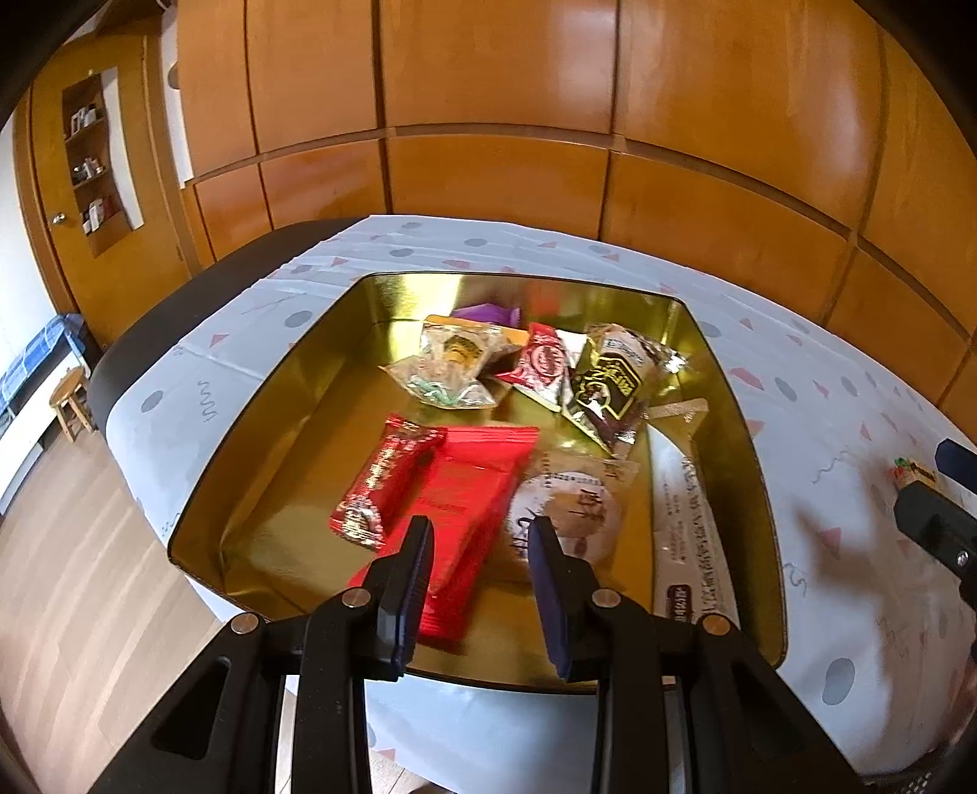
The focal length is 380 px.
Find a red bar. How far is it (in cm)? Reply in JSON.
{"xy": [385, 483], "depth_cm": 18.6}
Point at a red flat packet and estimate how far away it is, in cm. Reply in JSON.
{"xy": [464, 507], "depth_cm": 16.9}
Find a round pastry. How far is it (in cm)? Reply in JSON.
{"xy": [568, 513], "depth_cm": 17.0}
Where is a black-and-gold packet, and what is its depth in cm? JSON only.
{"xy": [611, 379], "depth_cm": 22.5}
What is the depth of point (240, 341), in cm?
32.4
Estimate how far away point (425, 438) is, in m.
0.210
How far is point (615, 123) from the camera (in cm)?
36.0
